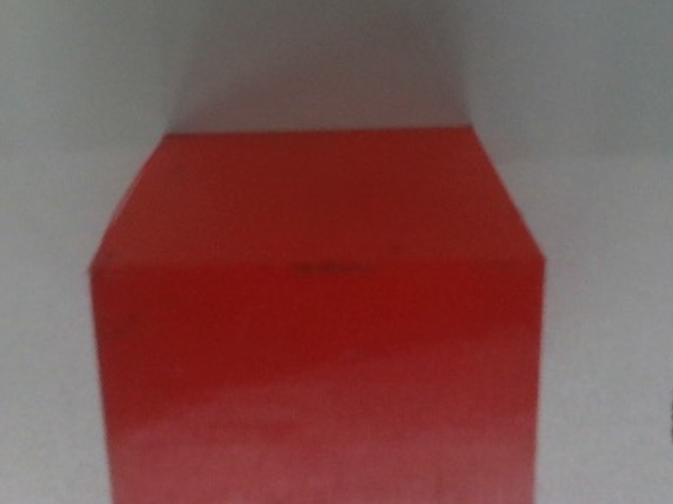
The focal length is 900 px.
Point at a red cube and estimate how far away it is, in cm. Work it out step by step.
Position in the image: (315, 299)
Endpoints: (92, 304), (540, 304)
Size in the image = 540 − 92 = 448 px
Physical size ≈ 5.2 cm
Depth = focal length × physical size / size in the image = 900 × 5.2 / 448 = 10.4 cm
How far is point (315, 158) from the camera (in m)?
0.14
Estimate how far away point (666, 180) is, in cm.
14.7
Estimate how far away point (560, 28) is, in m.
0.14
